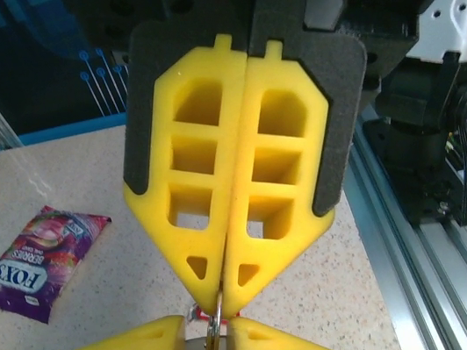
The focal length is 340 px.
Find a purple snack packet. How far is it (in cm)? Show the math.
Position in the image: (42, 259)
Edge pixels: (8, 311), (69, 212)
Size in the image = sqrt((69 - 8)**2 + (311 - 212)**2) = 116 px
Real size ~ 15.1 cm
Depth = focal length * real size / size in the image = 340 * 15.1 / 116 = 44.3 cm
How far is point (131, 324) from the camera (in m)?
0.384
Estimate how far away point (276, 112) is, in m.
0.083
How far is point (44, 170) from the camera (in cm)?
66.0
